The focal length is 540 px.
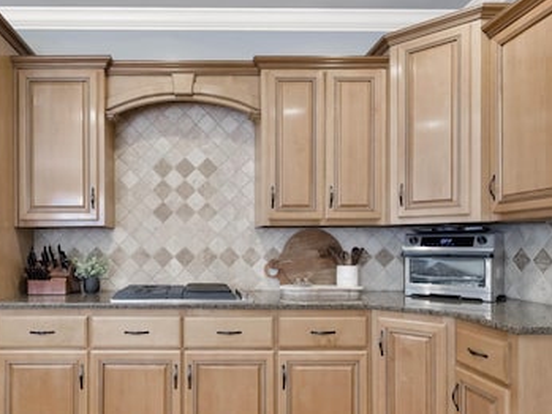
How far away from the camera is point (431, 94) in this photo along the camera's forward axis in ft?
9.76

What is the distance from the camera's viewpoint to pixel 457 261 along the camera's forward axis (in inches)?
119

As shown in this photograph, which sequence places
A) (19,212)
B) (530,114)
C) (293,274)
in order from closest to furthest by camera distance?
(530,114) < (19,212) < (293,274)

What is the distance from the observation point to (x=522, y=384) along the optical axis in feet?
6.91

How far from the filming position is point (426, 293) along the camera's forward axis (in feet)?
10.2

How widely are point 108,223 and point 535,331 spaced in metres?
2.24

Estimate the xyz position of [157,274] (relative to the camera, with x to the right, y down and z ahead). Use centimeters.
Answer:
(-77, 43, 338)

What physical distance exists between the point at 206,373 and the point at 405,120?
1.73 m

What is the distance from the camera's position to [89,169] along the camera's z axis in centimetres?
302

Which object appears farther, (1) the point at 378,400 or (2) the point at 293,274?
(2) the point at 293,274

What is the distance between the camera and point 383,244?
3573 millimetres

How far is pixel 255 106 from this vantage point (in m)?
3.25

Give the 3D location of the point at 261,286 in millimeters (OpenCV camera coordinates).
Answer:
(-100, 518, 3466)

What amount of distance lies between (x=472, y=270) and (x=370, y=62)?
4.22 ft

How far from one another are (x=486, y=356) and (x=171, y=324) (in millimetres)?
1447

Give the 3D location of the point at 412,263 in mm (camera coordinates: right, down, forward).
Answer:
(763, 327, 3193)

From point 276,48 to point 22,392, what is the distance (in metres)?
2.60

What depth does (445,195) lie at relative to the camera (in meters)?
2.90

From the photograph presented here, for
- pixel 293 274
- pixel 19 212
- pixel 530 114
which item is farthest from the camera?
pixel 293 274

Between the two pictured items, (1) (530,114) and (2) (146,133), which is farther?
(2) (146,133)

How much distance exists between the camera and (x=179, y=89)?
319cm

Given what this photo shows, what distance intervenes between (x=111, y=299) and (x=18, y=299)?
533 mm
